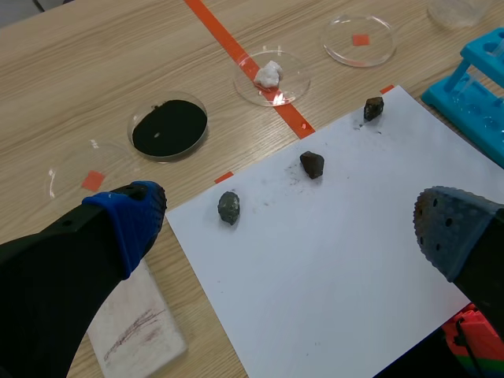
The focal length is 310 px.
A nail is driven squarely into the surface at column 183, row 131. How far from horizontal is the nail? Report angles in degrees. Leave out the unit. 88
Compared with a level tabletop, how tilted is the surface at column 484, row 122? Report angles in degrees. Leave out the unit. 2
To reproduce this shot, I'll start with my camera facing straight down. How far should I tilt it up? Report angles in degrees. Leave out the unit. 27
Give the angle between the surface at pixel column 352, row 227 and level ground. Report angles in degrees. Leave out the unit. 0
